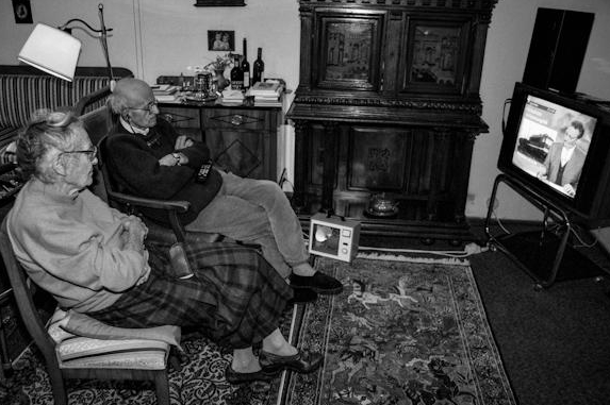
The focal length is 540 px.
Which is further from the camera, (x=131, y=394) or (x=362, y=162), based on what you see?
(x=362, y=162)

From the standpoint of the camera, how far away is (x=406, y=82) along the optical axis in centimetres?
378

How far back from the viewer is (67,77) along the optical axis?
3258mm

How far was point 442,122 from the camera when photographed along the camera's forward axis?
3710 millimetres

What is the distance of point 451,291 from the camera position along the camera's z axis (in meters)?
3.45

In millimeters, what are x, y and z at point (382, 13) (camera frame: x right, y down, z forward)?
(527, -1285, 3638)

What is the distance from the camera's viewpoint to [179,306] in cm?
221

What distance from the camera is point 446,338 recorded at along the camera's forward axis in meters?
3.01

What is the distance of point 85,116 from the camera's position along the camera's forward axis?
9.49ft

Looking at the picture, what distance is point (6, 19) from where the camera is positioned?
4.54m

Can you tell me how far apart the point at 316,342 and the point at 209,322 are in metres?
0.83

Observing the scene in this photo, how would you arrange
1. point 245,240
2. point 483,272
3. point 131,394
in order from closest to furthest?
point 131,394 < point 245,240 < point 483,272

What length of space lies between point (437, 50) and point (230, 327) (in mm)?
2455

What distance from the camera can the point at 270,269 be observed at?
2552 millimetres

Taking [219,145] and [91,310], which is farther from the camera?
[219,145]

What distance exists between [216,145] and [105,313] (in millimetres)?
2150

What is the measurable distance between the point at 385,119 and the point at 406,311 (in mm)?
1341

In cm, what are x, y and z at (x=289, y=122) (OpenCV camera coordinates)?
(-13, -67, 450)

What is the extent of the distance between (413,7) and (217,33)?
160 cm

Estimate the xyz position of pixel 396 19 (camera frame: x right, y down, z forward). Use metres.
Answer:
(0.62, -1.25, 3.65)

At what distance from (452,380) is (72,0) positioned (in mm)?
4036

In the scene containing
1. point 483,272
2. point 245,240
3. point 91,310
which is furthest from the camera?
point 483,272

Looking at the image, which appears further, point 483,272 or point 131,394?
point 483,272
